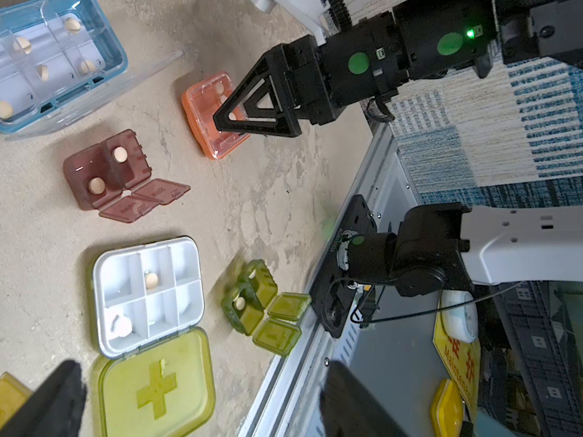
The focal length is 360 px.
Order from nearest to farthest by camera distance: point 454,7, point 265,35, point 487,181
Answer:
point 454,7 → point 265,35 → point 487,181

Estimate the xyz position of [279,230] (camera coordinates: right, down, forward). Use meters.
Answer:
(-0.017, 0.011, 0.419)

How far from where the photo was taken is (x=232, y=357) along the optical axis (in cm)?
34.2

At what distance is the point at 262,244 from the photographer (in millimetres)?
390

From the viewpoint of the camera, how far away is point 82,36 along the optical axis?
21.8 centimetres

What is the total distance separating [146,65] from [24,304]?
0.653 ft

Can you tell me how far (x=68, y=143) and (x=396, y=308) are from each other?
0.564m

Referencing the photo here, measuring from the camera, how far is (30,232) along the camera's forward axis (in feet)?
0.640

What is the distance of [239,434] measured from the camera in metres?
0.343

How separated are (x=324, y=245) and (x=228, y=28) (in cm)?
28.2

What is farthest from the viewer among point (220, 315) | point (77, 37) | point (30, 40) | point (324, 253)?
point (324, 253)

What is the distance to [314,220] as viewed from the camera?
483mm

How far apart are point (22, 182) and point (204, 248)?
0.161 meters

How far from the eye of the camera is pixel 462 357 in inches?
35.32

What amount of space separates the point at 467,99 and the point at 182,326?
23.18 inches

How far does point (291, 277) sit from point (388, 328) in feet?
0.850

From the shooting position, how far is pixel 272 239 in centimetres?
40.6

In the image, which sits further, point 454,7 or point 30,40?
point 454,7

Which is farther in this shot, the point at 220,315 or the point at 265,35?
the point at 265,35

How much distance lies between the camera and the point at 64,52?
0.207 meters

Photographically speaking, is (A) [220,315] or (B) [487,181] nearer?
(A) [220,315]

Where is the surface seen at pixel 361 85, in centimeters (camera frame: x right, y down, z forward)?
(5.1, -9.7, 28.8)

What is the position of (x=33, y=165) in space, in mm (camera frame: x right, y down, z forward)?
(-167, -31, 199)
